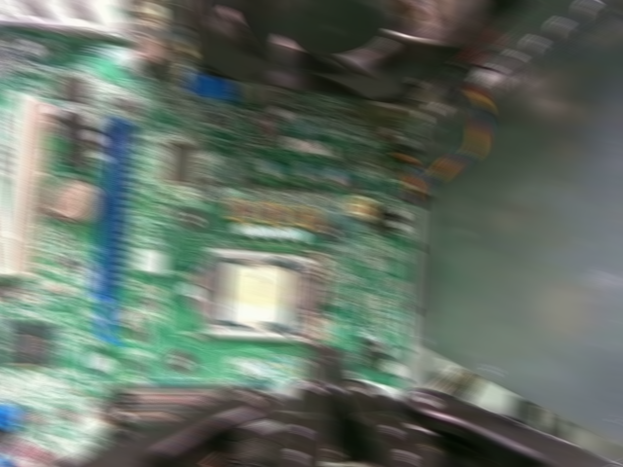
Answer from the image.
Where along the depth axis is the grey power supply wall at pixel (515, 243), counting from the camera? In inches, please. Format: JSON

{"answer_in": 6.1}

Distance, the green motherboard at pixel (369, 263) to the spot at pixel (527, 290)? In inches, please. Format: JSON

{"answer_in": 3.6}

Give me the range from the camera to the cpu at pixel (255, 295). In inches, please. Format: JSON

{"answer_in": 8.1}

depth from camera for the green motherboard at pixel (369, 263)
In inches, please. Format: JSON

{"answer_in": 8.9}

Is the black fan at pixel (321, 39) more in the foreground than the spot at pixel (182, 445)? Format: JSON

{"answer": false}

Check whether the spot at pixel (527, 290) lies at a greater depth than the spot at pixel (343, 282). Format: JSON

{"answer": false}

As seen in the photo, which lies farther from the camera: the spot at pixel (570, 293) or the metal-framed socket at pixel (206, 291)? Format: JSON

{"answer": "metal-framed socket at pixel (206, 291)"}

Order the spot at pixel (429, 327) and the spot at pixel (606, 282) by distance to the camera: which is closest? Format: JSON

{"answer": "spot at pixel (606, 282)"}

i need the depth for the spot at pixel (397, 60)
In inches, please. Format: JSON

{"answer_in": 6.1}

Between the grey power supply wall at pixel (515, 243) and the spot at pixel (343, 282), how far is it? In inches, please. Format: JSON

{"answer_in": 3.7}

